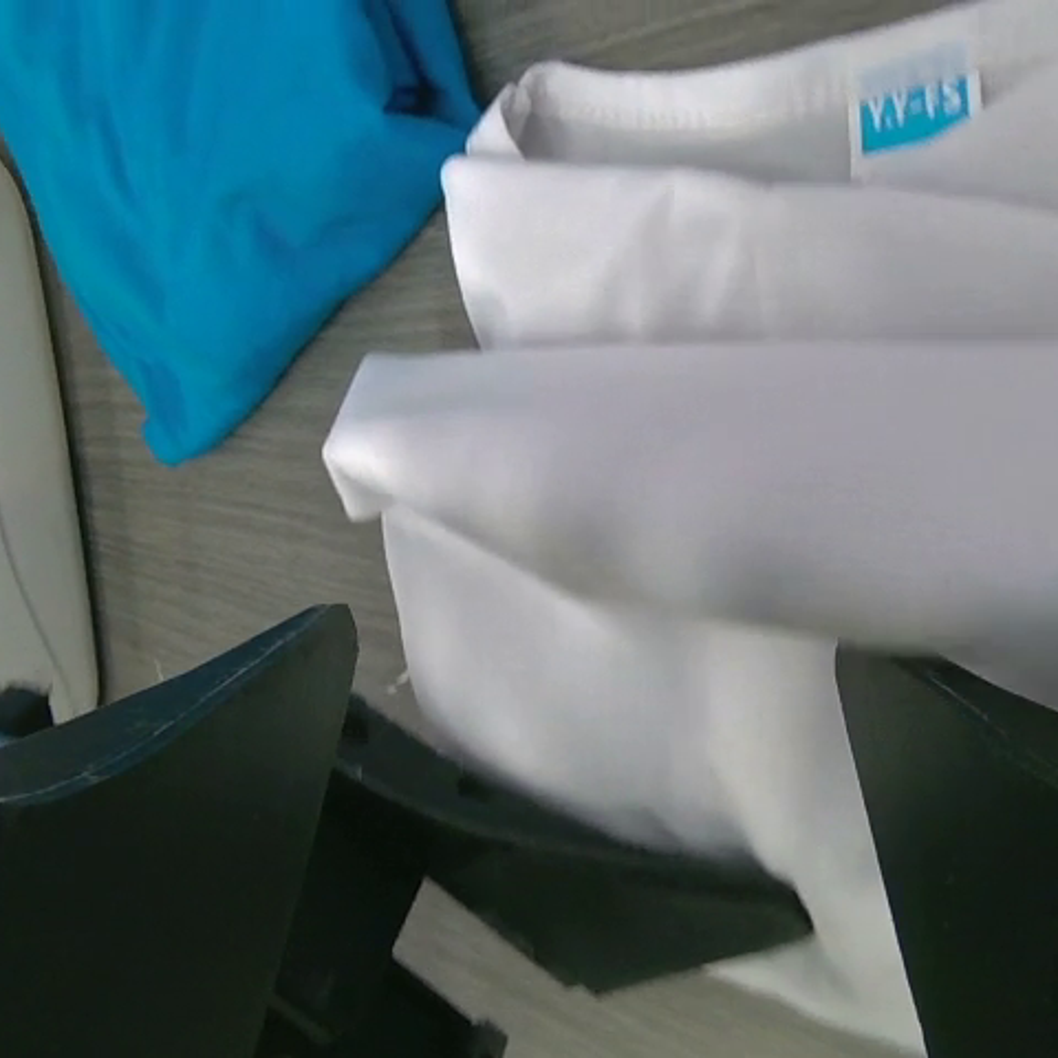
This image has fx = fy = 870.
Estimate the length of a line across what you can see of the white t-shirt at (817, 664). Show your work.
Actual span ≈ 20.6 cm
Edges: (817, 47), (817, 1015)
Span in pixels = 1015 - 47 = 968 px
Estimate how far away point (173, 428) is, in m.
0.324
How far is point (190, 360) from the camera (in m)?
0.289
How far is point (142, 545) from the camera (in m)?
0.392
